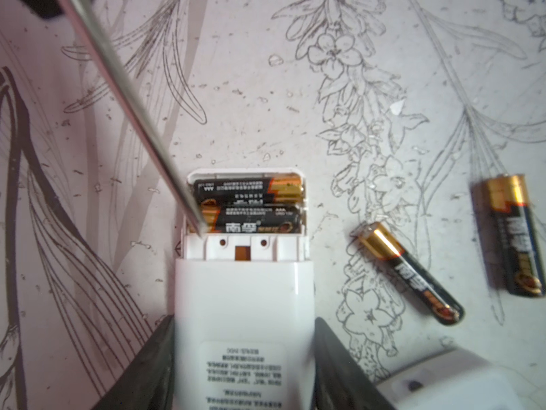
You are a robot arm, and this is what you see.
Question: how far is the white remote @ (242, 301) from pixel (3, 244) in real life
Report lengths in millimeters. Tell me briefly.
Answer: Pixel (3, 244) and the white remote @ (242, 301) sit about 122 millimetres from each other.

Question: how far is pixel (504, 89) from pixel (166, 394) in real life
Report lengths in millimeters. Tell me briefly.
Answer: Pixel (166, 394) and pixel (504, 89) sit about 176 millimetres from each other.

Question: how far is pixel (64, 254) from pixel (496, 329) in real life
Report lengths in millimeters. Tell me briefly.
Answer: Pixel (496, 329) and pixel (64, 254) sit about 188 millimetres from each other.

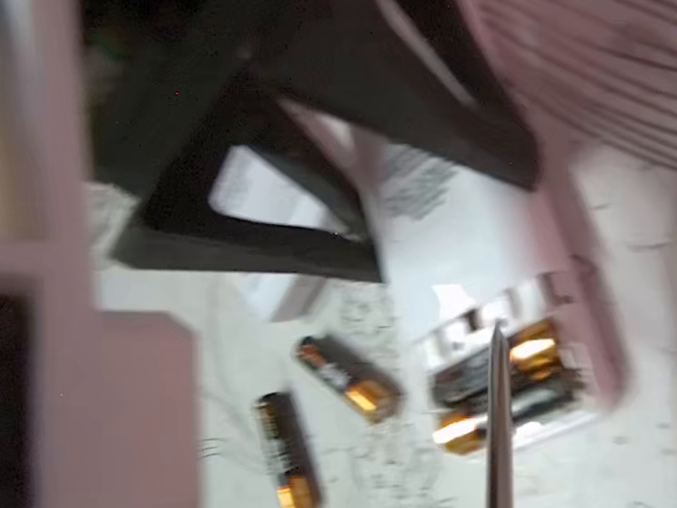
Question: how far is pixel (156, 116) from pixel (674, 210) in real life
Report lengths in millimeters. Tell me briefly.
Answer: Pixel (674, 210) and pixel (156, 116) sit about 114 millimetres from each other.

Question: how far is the screwdriver @ (499, 456) from pixel (227, 42) in real life
Report lengths in millimeters. Tell me briefly.
Answer: Pixel (227, 42) and the screwdriver @ (499, 456) sit about 84 millimetres from each other.

Question: how far is pixel (589, 177) from pixel (489, 172) in real life
Report lengths in millimeters. Tell me briefly.
Answer: Pixel (489, 172) and pixel (589, 177) sit about 30 millimetres from each other.

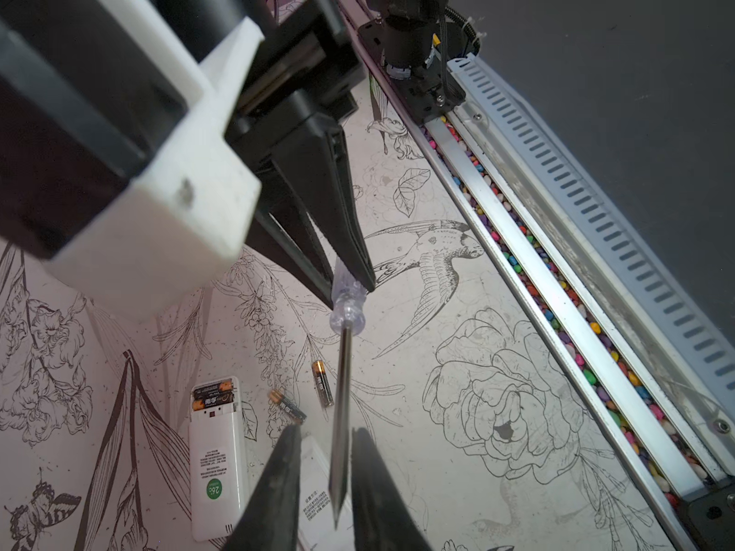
Question: how far is pixel (529, 420) from pixel (626, 264) in real life
Report lengths in millimeters. Tell me briefly.
Answer: Pixel (626, 264) and pixel (529, 420) sit about 174 millimetres from each other.

Question: how far is pixel (572, 69) from pixel (568, 404) in real life
Report lengths in millimeters. Tell me briefly.
Answer: Pixel (568, 404) and pixel (572, 69) sit about 377 millimetres from each other.

Question: how far is pixel (353, 418) from pixel (166, 272) in real life
Report lengths in millimeters. Tell me briefly.
Answer: Pixel (166, 272) and pixel (353, 418) sit about 292 millimetres from each other.

